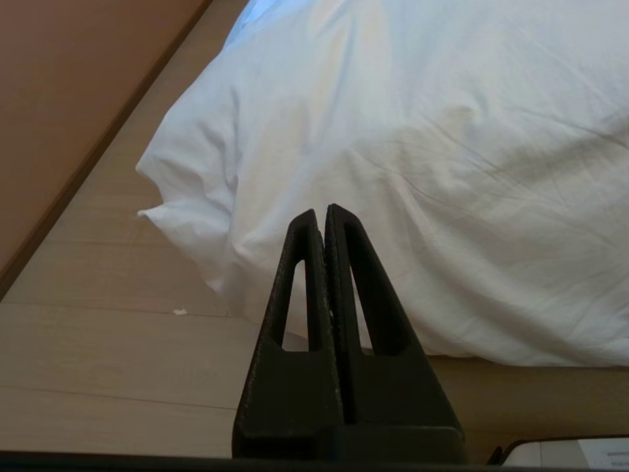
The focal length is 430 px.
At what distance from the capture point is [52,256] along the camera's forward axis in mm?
1044

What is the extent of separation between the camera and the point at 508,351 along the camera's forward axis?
0.45 m

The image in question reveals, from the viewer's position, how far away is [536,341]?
1.441 ft

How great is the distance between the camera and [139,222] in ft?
3.63

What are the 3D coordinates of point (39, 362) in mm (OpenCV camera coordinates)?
(-576, 264, 851)

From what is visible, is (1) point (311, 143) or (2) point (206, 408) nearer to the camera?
(1) point (311, 143)

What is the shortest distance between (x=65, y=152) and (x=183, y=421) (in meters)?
0.87

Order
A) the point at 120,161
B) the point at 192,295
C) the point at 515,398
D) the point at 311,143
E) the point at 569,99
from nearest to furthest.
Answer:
1. the point at 569,99
2. the point at 311,143
3. the point at 515,398
4. the point at 192,295
5. the point at 120,161

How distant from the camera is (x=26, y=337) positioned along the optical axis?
2.922 ft

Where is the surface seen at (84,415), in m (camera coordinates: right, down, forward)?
(-0.436, 0.340, 0.775)

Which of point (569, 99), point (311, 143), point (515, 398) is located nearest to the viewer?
point (569, 99)

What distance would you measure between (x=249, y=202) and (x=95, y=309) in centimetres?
71.5

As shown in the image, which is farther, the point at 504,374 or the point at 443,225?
the point at 504,374

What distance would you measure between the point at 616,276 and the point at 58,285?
1.06m

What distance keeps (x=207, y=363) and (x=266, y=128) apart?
586mm

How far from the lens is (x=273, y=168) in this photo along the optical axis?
40.2 centimetres

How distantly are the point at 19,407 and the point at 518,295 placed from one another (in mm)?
900

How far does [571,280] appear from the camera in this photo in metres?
0.40

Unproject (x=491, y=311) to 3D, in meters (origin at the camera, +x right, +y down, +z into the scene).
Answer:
(0.170, 0.073, 0.423)

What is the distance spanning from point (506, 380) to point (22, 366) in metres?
0.95

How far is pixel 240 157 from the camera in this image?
0.42 meters

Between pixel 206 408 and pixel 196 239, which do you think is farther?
pixel 206 408

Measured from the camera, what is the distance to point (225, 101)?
1.363 feet
